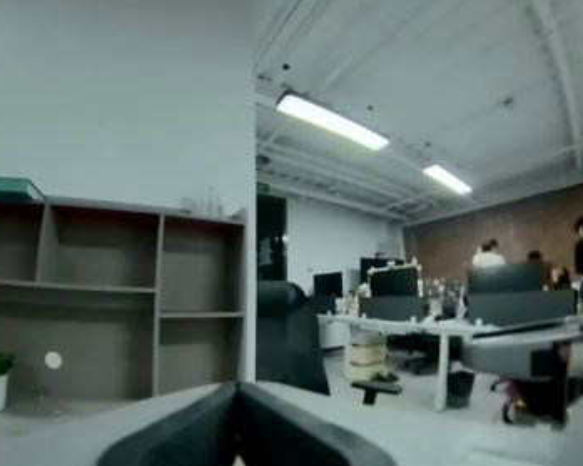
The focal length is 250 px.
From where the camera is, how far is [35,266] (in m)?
0.482

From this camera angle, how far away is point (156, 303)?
0.560m

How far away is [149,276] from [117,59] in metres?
0.871

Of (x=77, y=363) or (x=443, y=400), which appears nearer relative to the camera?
(x=77, y=363)

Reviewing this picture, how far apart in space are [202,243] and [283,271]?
3495 mm

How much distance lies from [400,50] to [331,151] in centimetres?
159.8

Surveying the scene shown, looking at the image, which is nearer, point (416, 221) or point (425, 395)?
point (425, 395)

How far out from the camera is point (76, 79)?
0.637 meters

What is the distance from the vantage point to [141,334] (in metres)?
0.621

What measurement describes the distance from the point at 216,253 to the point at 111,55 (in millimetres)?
900

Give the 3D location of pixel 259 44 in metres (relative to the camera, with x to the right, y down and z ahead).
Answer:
(-0.175, -1.453, 1.715)

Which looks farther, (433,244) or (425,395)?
(433,244)

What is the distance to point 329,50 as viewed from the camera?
72.98 inches

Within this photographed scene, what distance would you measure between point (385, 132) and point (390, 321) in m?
2.160

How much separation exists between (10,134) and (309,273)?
13.466 feet

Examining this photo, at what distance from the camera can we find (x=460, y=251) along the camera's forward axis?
15.545 feet

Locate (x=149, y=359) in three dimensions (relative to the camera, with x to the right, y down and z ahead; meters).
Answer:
(-0.413, 0.384, 0.616)

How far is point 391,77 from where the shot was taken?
2149mm

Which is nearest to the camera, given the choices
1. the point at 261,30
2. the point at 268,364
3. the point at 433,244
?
the point at 268,364

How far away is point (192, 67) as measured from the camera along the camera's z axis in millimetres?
921

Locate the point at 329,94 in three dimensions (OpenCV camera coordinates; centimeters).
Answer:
(40.9, -133.7, 236.3)

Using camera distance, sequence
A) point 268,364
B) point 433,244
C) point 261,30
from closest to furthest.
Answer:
point 268,364 < point 261,30 < point 433,244

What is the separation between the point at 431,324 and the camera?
2147 mm
